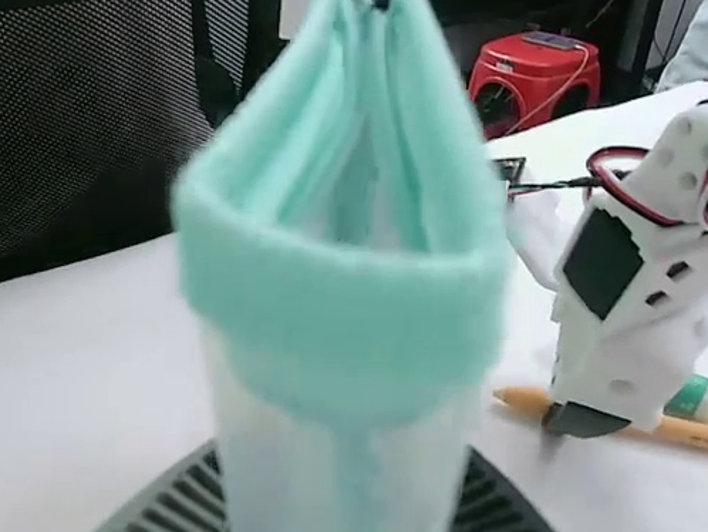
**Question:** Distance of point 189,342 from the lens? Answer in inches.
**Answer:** About 13.3 inches

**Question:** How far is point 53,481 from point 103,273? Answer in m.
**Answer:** About 0.150 meters

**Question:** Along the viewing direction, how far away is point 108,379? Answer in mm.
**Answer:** About 320 millimeters

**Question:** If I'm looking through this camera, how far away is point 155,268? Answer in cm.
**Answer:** About 39.1 centimeters

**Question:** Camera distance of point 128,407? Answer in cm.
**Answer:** About 30.4 centimeters

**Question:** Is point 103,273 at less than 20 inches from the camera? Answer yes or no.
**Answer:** Yes

